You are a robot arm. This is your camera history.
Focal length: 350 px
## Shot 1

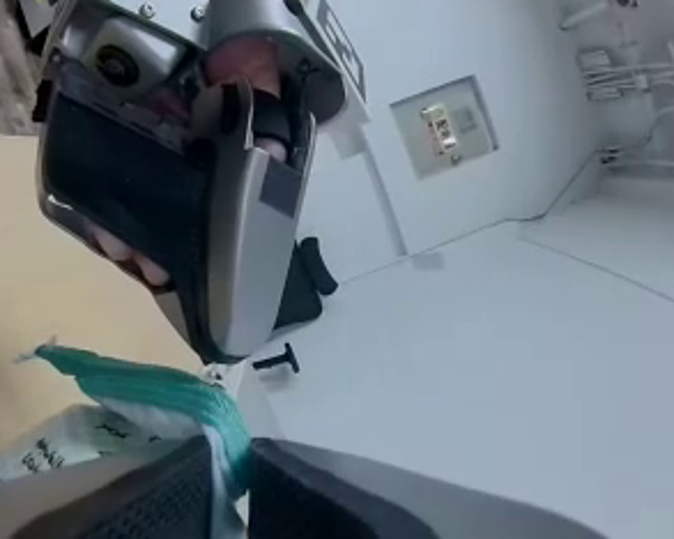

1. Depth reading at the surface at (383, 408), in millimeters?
Roughly 1127 mm.
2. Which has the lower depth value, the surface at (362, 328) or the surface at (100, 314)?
The surface at (100, 314).
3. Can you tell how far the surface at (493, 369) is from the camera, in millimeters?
Close to 1128 mm.
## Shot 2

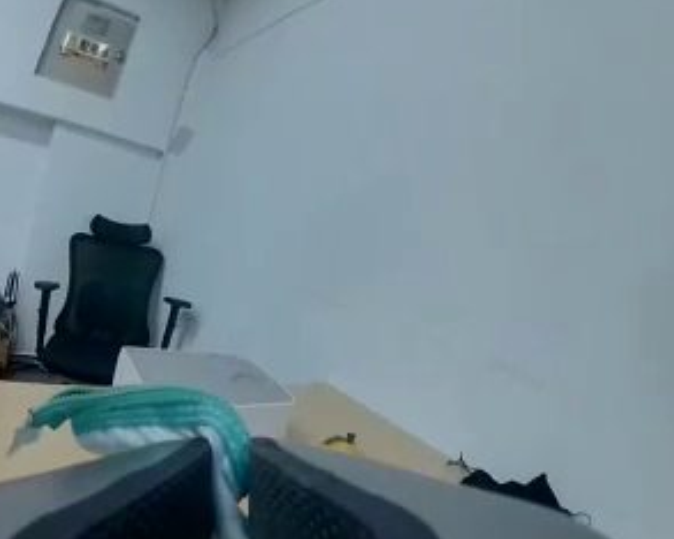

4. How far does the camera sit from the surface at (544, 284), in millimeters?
Roughly 657 mm from the viewpoint.
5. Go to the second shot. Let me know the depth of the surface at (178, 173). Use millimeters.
Maybe 1755 mm.
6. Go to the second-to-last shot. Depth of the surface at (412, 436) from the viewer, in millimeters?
That's 982 mm.
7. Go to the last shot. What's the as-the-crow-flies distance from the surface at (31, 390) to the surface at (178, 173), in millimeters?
I get 1607 mm.
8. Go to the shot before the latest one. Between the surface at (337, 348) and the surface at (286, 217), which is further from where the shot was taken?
It's the surface at (337, 348).
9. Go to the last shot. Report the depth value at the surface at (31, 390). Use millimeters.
It's 384 mm away.
